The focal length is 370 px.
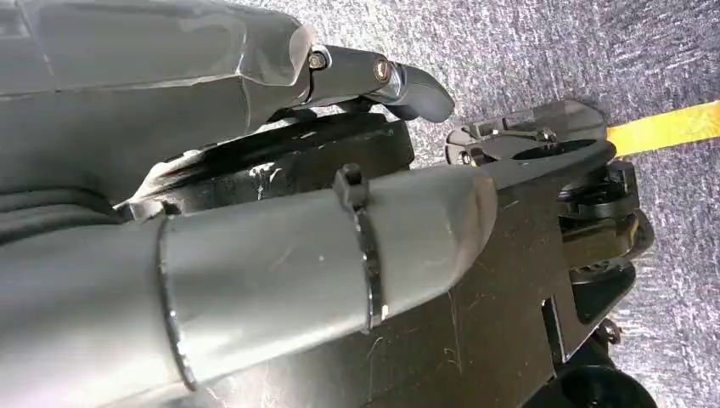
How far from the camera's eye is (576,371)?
0.234 metres

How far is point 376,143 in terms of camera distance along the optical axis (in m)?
0.120

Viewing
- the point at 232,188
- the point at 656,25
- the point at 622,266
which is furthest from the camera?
the point at 656,25

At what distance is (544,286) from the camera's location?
14.6 cm

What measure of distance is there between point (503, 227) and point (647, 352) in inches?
17.09

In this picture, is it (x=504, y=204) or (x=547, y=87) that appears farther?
(x=547, y=87)

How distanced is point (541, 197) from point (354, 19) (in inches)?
16.96

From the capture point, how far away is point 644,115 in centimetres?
36.5

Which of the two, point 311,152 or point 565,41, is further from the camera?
point 565,41

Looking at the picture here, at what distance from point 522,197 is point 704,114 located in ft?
1.101

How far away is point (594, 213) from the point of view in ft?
0.551

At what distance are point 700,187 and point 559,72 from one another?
17.8 cm

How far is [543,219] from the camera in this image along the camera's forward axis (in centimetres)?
14.5

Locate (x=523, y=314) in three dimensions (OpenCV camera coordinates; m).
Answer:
(0.059, 0.040, 0.140)

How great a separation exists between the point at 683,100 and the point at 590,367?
28.2 cm

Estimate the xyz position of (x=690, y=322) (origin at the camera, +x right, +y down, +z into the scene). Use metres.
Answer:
(0.349, 0.122, 0.393)

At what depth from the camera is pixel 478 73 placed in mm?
436

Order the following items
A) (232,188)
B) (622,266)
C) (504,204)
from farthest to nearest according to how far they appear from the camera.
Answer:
(622,266) > (504,204) > (232,188)

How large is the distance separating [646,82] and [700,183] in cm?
11.1

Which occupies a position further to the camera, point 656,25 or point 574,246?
point 656,25

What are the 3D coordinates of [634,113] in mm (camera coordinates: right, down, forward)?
(271, -98, 370)

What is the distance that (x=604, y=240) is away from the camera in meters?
0.156

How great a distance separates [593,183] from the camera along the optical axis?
17.7cm
